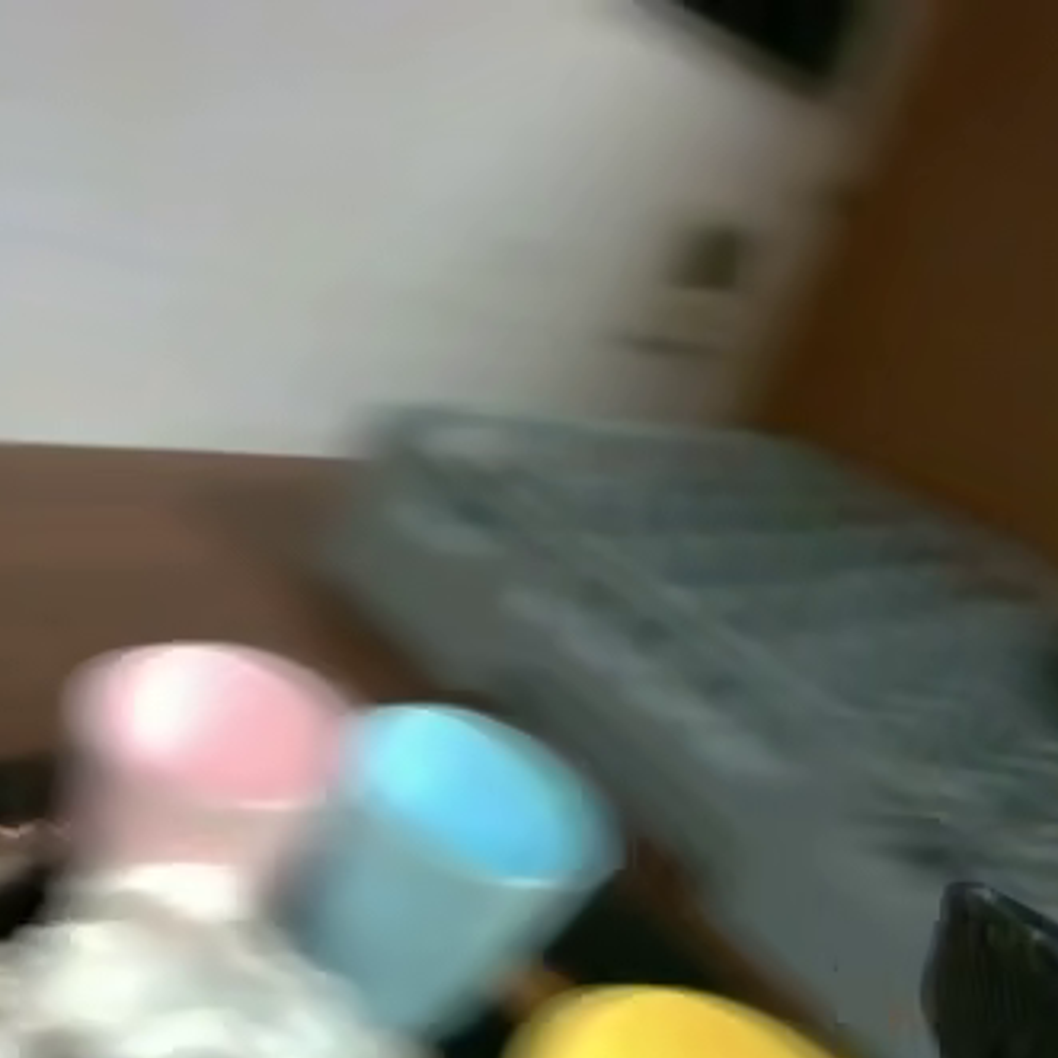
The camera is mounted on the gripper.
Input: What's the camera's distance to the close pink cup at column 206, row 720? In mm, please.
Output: 338 mm
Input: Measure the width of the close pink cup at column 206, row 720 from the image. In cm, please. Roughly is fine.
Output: 7 cm
